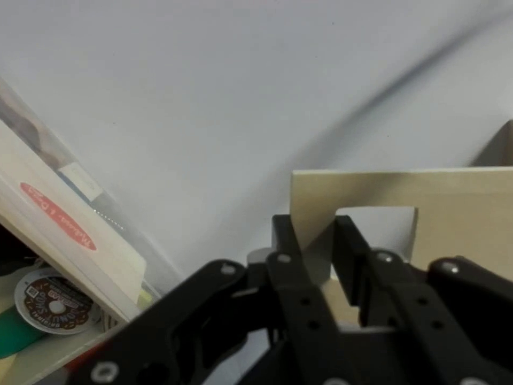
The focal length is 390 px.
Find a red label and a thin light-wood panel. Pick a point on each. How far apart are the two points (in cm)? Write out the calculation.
Red label: at (60, 216), depth ≈ 22.5 cm
Thin light-wood panel: at (492, 208), depth ≈ 16.2 cm
Difference in the image plane ≈ 20.8 cm
Depth difference = 22.5 - 16.2 = 6.3 cm
Distance = sqrt(difference in the image plane^2 + depth difference^2) = sqrt(20.8^2 + 6.3^2) = 21.7 cm
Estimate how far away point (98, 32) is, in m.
0.256
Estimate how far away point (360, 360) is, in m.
0.086
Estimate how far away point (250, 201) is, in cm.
30.0
